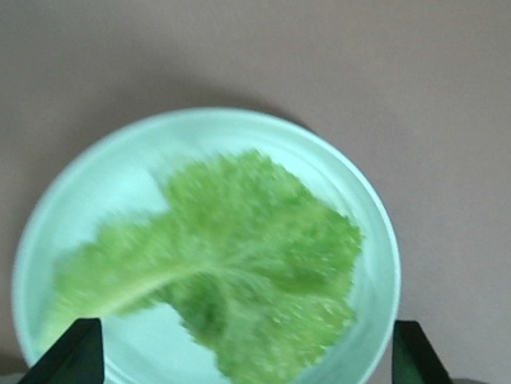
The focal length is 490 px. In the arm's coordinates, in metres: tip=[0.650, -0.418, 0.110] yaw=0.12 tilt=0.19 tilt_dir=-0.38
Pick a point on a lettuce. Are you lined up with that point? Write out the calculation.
Lettuce: pixel (247, 254)
Going straight down, the gripper lands at: (227, 247)
Error right in the image ≈ 0.010 m
Error up in the image ≈ -0.005 m
Image right, in the arm's axes = (cos(yaw), sin(yaw)) = (cos(0.12), sin(0.12)) = (0.993, 0.120)
Image up, in the arm's axes = (-sin(yaw), cos(yaw)) = (-0.120, 0.993)
Move = error right · image right + error up · image up = 0.010 · (0.993, 0.120) + (-0.005) · (-0.120, 0.993) = (0.011, -0.004) m
Target = tip + move = (0.650, -0.418) + (0.011, -0.004) = (0.661, -0.422) m
Distance to move = √(0.011² + (-0.004)²) = 0.012 m
Lined up (within 0.02 m)? 0.012 < 0.02, so yes
